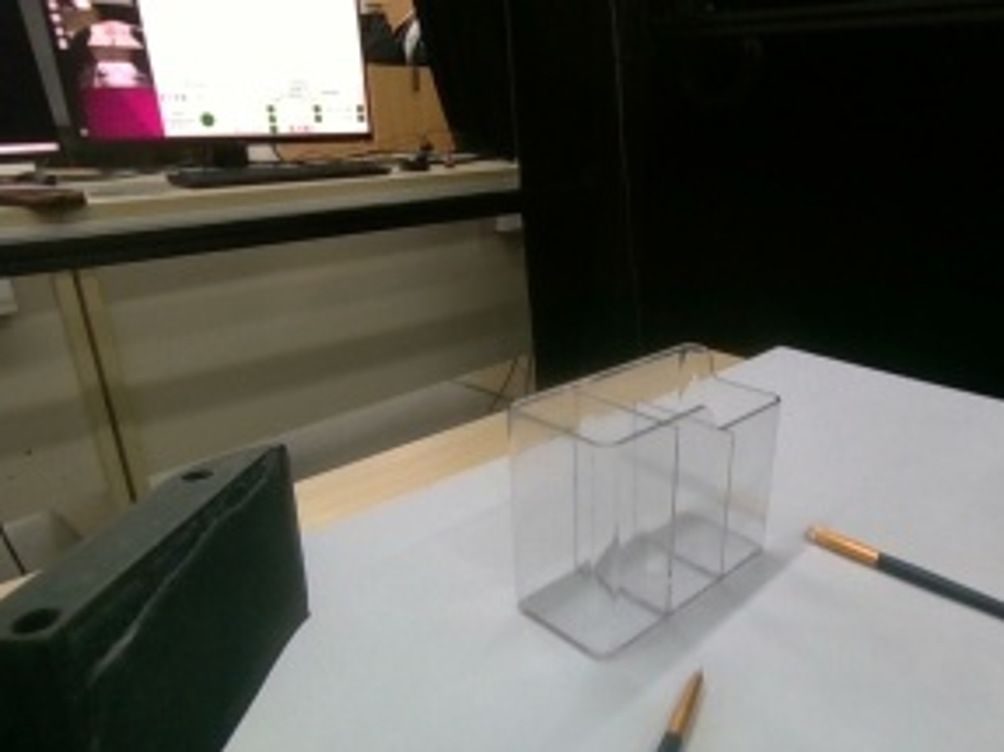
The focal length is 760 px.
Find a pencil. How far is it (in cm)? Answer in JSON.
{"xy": [844, 547], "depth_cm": 38.9}
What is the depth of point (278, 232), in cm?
106.7
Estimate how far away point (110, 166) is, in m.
1.511
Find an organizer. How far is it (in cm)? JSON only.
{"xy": [645, 442], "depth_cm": 29.2}
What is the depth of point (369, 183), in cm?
143.3
